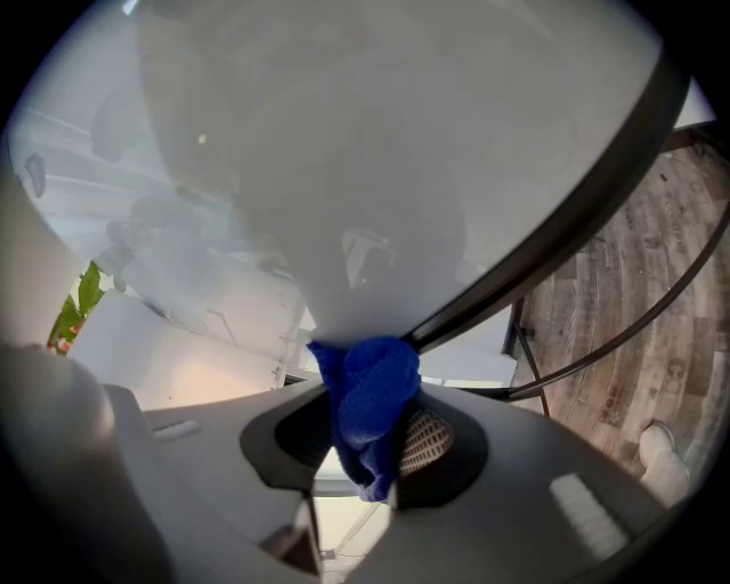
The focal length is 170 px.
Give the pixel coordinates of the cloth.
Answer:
[371,392]

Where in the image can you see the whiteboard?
(341, 137)

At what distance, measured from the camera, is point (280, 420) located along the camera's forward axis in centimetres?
5.1

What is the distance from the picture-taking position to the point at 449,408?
0.201 ft

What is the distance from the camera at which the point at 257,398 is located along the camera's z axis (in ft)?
0.208

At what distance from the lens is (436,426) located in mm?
58
